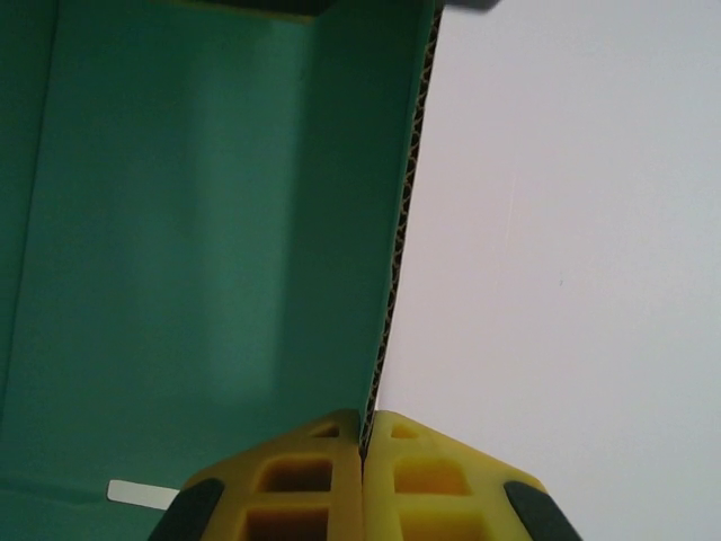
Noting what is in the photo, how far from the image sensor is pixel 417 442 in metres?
0.076

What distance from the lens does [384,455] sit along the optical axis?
7.1 centimetres

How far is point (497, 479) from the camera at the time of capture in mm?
64

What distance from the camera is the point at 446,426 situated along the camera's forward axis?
0.144 metres

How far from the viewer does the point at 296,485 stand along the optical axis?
0.240ft

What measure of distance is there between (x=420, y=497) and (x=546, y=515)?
16 millimetres

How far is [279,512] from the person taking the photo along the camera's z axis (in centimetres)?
5.9

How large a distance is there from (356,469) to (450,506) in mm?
16

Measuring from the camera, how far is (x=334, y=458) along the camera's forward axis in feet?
0.234

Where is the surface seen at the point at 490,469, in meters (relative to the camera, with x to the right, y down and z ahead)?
(0.020, 0.031, 0.067)

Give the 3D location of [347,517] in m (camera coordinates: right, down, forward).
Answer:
(-0.002, 0.032, 0.056)

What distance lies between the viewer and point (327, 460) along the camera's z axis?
71 mm

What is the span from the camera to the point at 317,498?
0.060m

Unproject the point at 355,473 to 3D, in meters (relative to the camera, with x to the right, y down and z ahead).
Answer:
(-0.001, 0.031, 0.067)
